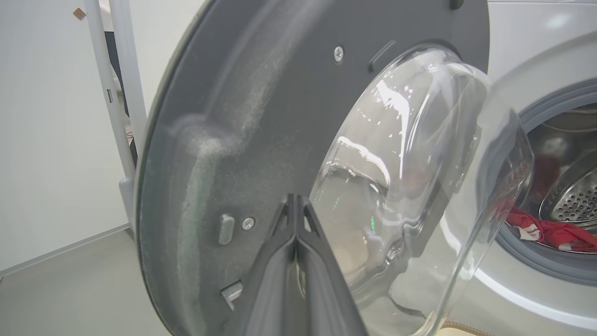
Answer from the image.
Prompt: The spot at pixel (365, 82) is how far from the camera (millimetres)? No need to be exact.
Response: 120 mm

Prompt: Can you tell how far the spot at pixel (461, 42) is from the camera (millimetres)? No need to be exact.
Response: 169 mm

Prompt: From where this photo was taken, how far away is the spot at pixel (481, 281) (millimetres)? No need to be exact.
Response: 411 mm

